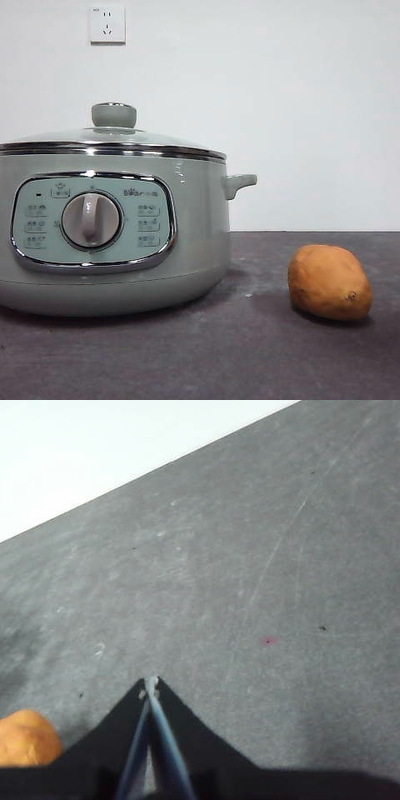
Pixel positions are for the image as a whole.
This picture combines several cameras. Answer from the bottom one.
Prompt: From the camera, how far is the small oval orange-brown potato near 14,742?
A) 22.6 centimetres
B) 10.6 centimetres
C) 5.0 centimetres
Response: A) 22.6 centimetres

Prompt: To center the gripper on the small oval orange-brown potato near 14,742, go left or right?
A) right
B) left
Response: B) left

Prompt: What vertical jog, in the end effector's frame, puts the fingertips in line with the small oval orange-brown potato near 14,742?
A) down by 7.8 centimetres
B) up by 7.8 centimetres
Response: A) down by 7.8 centimetres

